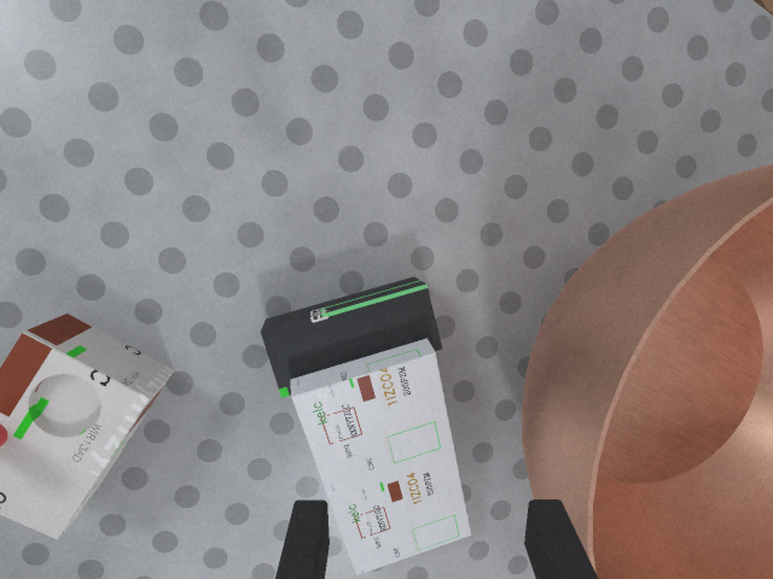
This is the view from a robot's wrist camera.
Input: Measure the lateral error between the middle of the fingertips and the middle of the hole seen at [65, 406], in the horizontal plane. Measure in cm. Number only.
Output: 12
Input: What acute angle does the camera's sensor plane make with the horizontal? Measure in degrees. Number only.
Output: 13
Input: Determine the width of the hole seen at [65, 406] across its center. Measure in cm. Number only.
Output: 3
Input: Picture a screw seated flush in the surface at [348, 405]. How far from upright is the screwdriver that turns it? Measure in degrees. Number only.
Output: 14
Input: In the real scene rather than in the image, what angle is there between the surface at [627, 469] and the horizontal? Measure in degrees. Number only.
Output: 0
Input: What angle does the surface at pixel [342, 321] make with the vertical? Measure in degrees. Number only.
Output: 90
